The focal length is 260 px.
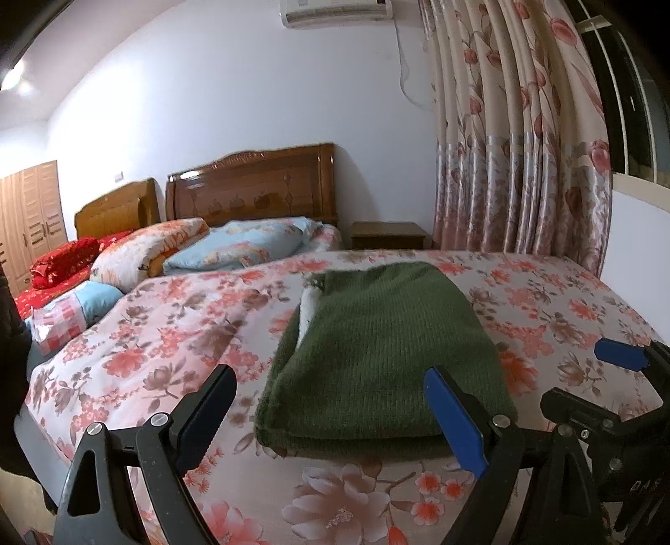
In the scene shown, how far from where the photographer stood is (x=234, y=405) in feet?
0.769

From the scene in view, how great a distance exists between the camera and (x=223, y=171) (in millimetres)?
1768

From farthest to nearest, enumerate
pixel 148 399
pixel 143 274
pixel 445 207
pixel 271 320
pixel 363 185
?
pixel 363 185 > pixel 445 207 > pixel 143 274 > pixel 271 320 > pixel 148 399

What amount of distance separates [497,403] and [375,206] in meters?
1.851

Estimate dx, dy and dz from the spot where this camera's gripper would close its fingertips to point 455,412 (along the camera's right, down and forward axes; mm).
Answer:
(43, 6, -56)

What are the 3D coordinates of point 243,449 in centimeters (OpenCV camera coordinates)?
(-7.7, 13.9, 18.9)

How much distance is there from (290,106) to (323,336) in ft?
6.553

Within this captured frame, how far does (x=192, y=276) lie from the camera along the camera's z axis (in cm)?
55.5

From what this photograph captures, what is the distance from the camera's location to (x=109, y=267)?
927mm

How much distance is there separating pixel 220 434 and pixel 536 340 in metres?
0.401

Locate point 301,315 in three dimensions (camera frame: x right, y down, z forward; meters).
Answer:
(-0.030, 0.023, 0.268)

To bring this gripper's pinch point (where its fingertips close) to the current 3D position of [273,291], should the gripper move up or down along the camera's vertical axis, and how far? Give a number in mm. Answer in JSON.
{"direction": "up", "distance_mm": 37}

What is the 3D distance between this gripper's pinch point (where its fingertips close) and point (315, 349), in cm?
7.7

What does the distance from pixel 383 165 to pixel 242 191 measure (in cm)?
107.6

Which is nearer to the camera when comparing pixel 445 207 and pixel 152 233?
pixel 152 233

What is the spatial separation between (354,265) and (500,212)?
2.327 ft

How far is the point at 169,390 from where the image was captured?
0.243 m

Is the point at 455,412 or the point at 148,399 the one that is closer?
the point at 455,412

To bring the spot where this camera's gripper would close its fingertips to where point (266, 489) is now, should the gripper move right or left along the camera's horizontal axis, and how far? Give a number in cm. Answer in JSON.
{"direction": "left", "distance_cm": 4.9}

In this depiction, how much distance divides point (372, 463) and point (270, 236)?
1073 millimetres

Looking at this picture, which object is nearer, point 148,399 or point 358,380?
point 358,380

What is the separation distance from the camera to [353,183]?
70.18 inches

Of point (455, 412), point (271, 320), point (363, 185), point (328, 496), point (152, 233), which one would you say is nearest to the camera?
point (455, 412)

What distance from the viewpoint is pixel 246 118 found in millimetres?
1627

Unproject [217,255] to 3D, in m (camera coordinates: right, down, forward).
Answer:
(-0.439, -0.147, 0.936)

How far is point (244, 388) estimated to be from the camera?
0.837 feet

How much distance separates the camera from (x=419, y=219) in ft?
5.981
